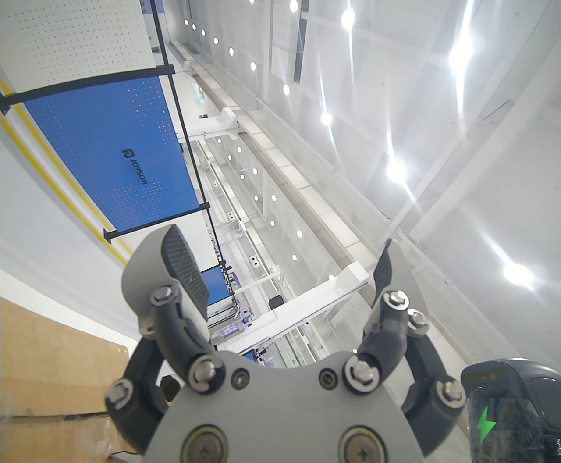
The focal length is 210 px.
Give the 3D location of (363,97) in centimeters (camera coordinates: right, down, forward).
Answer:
(192.9, -341.1, 521.4)

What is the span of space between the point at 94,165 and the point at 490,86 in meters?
5.434

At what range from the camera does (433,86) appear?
150.91 inches

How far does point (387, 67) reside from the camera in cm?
440.8

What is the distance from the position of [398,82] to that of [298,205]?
453.5 cm

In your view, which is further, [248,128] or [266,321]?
[248,128]

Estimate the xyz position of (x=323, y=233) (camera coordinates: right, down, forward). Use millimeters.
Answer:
(1275, 79, 7326)

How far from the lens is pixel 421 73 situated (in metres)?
3.913

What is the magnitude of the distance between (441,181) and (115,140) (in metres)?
5.647

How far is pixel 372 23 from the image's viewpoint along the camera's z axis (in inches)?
164.20

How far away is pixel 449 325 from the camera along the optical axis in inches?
221.92

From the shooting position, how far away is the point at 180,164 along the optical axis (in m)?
2.055

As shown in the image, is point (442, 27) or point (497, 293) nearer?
point (442, 27)

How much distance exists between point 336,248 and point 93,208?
248.69 inches

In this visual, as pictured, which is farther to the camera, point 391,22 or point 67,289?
point 391,22

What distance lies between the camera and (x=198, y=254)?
305.9cm

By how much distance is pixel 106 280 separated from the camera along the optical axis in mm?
1959

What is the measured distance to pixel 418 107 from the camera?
426.4 cm

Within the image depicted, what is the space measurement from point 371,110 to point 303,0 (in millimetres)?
3644

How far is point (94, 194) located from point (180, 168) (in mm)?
806

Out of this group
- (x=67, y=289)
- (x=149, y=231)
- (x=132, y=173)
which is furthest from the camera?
(x=149, y=231)

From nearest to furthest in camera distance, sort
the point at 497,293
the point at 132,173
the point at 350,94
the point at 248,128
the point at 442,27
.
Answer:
the point at 132,173, the point at 442,27, the point at 497,293, the point at 350,94, the point at 248,128

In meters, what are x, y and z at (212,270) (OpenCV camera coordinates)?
(-1.254, 0.660, 3.511)
